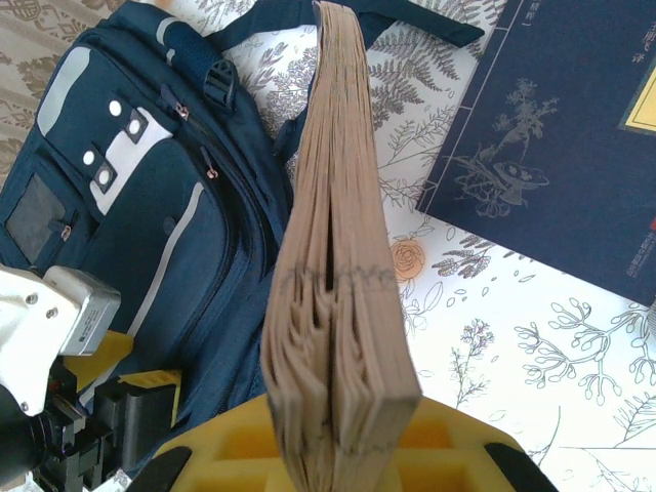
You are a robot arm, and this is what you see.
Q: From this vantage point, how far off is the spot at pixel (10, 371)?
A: ~0.213 m
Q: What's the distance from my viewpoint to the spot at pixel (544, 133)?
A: ~0.218 m
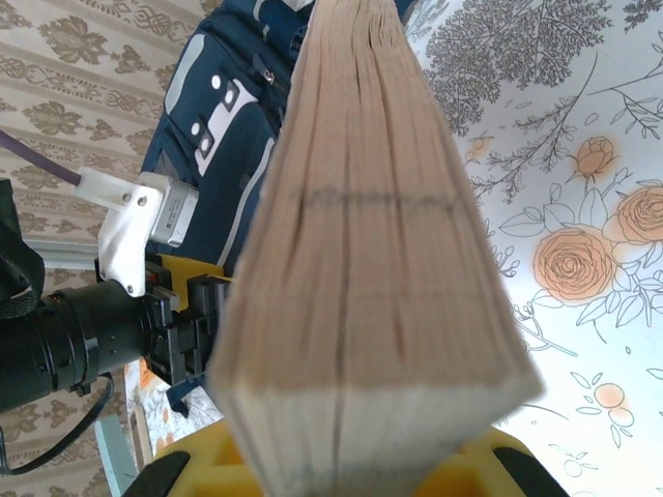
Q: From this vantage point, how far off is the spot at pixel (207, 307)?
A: ~0.261 m
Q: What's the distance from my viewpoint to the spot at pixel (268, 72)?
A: ~0.371 m
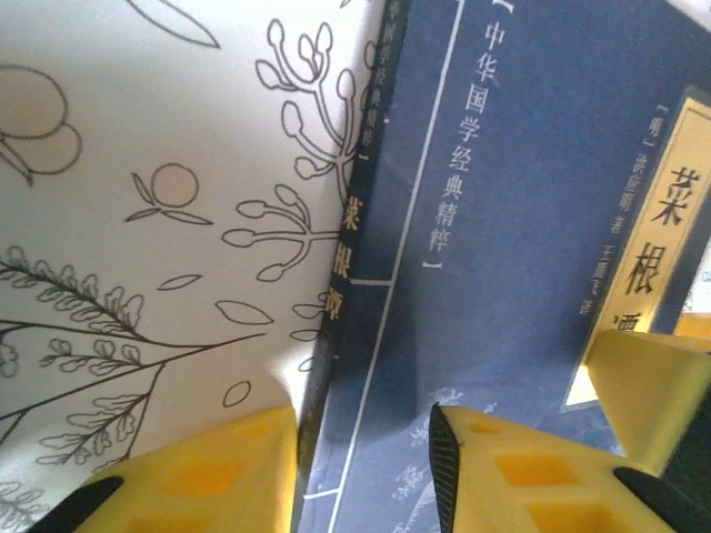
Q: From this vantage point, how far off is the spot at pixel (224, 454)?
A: ~0.070 m
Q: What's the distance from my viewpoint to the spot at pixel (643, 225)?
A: ~0.116 m
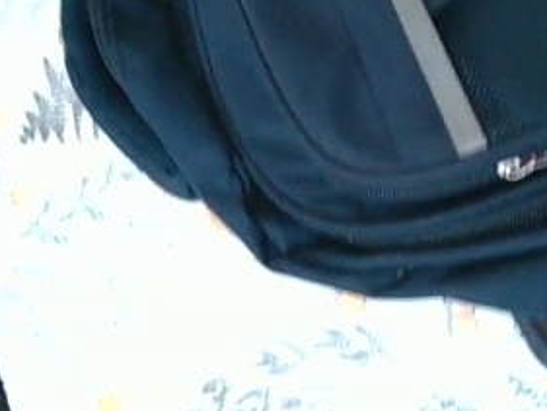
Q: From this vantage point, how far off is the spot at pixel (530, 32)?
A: ~0.230 m
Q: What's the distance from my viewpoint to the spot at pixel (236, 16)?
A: ~0.296 m
